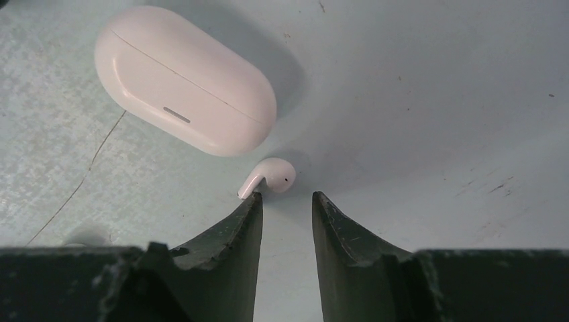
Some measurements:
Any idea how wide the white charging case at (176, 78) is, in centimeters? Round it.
4 cm
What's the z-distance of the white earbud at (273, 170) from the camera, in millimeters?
144 mm
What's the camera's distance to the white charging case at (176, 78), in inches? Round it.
4 in
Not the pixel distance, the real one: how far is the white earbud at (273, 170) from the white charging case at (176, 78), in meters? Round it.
0.06 m
